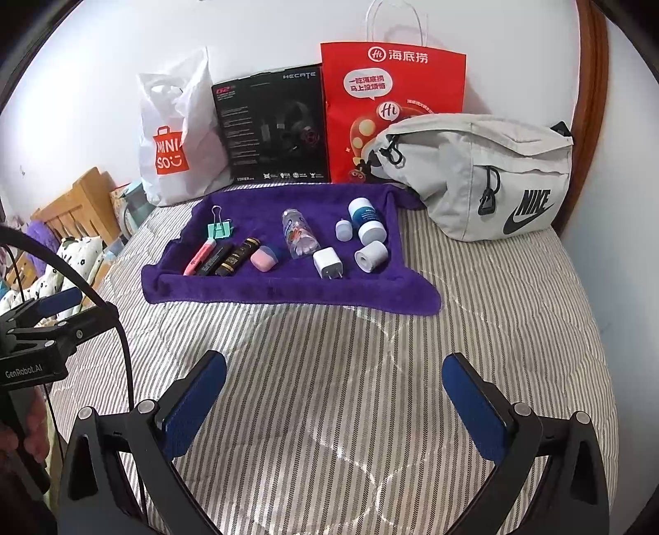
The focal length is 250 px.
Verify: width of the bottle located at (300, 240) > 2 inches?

no

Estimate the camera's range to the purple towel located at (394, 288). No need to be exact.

approx. 10 inches

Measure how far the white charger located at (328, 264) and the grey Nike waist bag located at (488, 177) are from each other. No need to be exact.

approx. 9 inches

